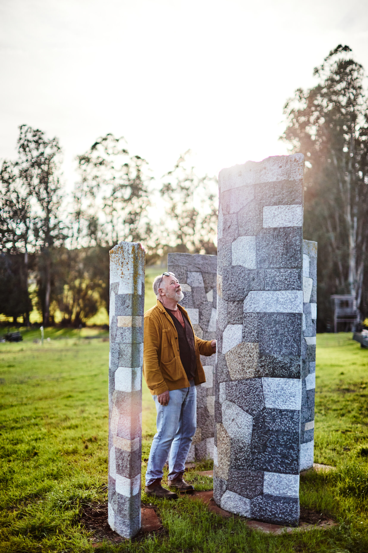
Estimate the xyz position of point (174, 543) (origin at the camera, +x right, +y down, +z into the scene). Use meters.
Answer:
(-0.07, 2.04, 2.82)

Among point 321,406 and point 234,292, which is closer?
point 234,292

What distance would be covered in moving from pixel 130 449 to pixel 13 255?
24.6 metres

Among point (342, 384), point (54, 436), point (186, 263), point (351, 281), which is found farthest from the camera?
point (351, 281)

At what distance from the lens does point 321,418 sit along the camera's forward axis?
6543 millimetres

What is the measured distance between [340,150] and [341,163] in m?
0.69

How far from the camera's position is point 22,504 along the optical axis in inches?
140

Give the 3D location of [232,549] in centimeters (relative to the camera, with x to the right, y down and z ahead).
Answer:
(37, 204, 277)

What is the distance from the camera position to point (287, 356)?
3.26 meters

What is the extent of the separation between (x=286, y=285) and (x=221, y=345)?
0.87m

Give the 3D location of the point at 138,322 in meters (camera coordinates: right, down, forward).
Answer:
(-0.37, 0.37, 3.01)

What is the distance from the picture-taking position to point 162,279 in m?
3.80

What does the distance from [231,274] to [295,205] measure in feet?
2.81

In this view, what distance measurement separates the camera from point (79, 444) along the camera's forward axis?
17.4ft

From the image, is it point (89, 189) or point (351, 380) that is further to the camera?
point (89, 189)

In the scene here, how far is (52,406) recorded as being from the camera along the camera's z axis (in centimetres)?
770

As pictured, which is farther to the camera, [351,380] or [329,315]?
[329,315]

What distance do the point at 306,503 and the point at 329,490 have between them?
0.39 metres

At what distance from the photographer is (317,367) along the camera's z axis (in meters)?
10.9

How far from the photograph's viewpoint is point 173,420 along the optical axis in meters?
3.66

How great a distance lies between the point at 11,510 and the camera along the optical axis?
3471 mm

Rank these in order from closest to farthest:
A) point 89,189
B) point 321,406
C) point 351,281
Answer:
point 321,406 < point 351,281 < point 89,189

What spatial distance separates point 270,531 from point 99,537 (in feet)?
4.57
